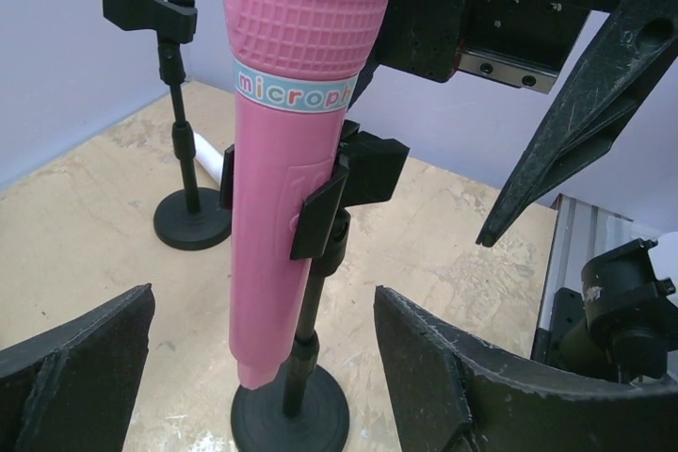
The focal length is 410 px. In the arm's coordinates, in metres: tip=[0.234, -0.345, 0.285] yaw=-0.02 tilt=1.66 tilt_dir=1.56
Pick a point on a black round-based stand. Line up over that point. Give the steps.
Black round-based stand: pixel (266, 432)
Where the gripper would land: (263, 344)
Offset right in the picture ≈ -0.001 m
Offset up in the picture ≈ 0.047 m, after correcting for the viewing angle (in raw pixels, the point is below the landing spot)
Picture right, in the arm's axes = (cos(yaw), sin(yaw)) = (cos(-0.02), sin(-0.02)) = (1.000, -0.020)
Picture up, in the arm's axes = (-sin(yaw), cos(yaw)) = (0.020, 1.000)
Move = offset right · picture right + offset up · picture up = -0.001 · (1.000, -0.020) + 0.047 · (0.020, 1.000) = (0.000, 0.047) m
Target = tip + move = (0.234, -0.345) + (0.000, 0.047) = (0.234, -0.298) m
Length of the move = √(0.000² + 0.047²) = 0.047 m
Lined up to begin with (within 0.02 m)? 0.047 ≥ 0.02, so no
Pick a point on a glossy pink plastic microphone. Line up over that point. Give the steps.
Glossy pink plastic microphone: pixel (302, 41)
Where the gripper would land: (263, 344)
Offset right in the picture ≈ 0.010 m
Offset up in the picture ≈ 0.013 m
Picture right, in the arm's axes = (cos(yaw), sin(yaw)) = (cos(-0.02), sin(-0.02)) = (1.000, -0.020)
Picture up, in the arm's axes = (-sin(yaw), cos(yaw)) = (0.020, 1.000)
Move = offset right · picture right + offset up · picture up = 0.010 · (1.000, -0.020) + 0.013 · (0.020, 1.000) = (0.010, 0.013) m
Target = tip + move = (0.234, -0.345) + (0.010, 0.013) = (0.244, -0.332) m
Length of the move = √(0.010² + 0.013²) = 0.016 m
Lined up to begin with (within 0.02 m)? 0.016 < 0.02, so yes
